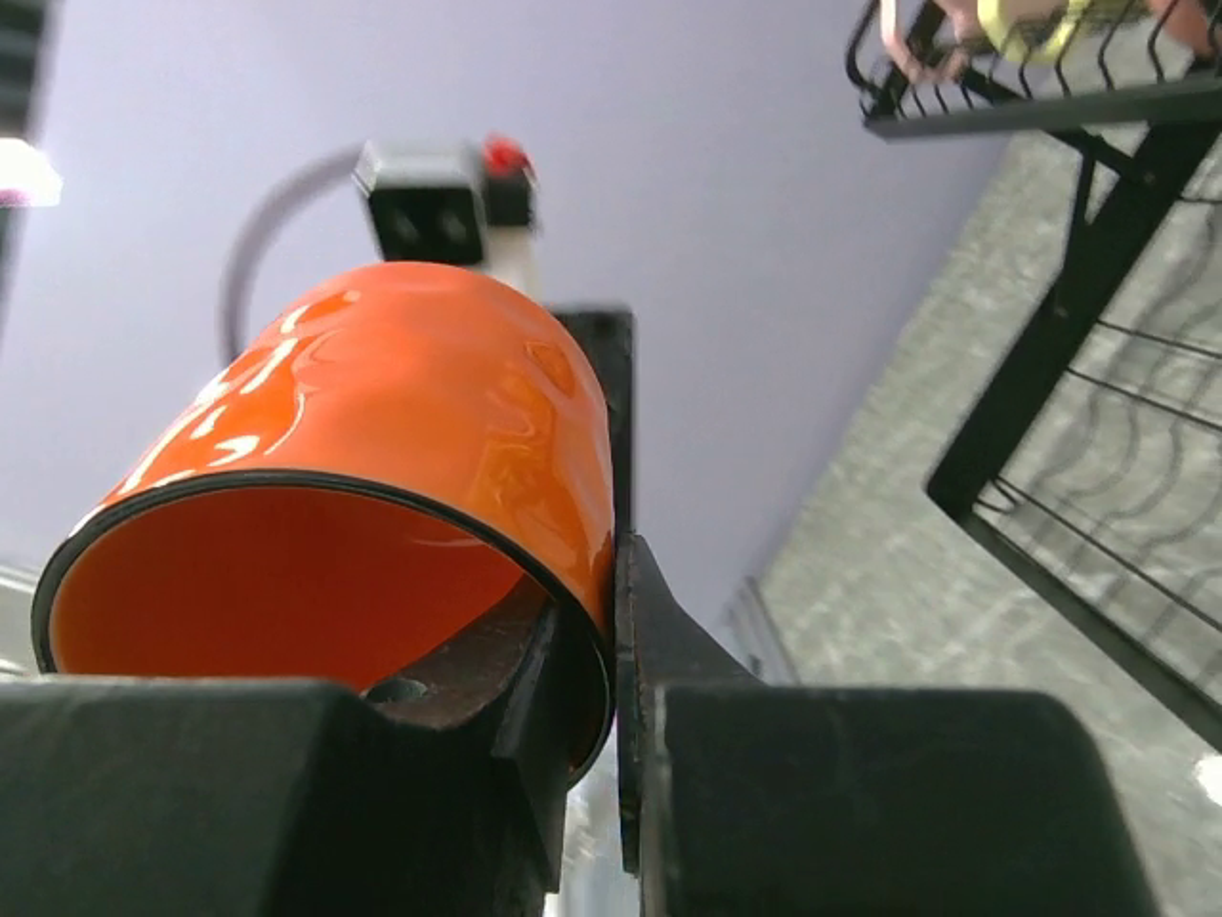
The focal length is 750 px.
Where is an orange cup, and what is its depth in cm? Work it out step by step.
Pixel: (396, 459)
Opposite edges: (149, 450), (611, 535)
Apparent size = √((611 − 149)² + (535 − 450)²) = 470 px
Actual size ≈ 7.0 cm
Depth = focal length × actual size ÷ apparent size = 750 × 7.0 ÷ 470 = 11.2 cm
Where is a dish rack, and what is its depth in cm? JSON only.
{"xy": [1079, 472], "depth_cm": 51.8}
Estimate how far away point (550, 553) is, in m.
0.108
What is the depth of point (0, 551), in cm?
83.4
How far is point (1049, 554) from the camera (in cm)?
51.7
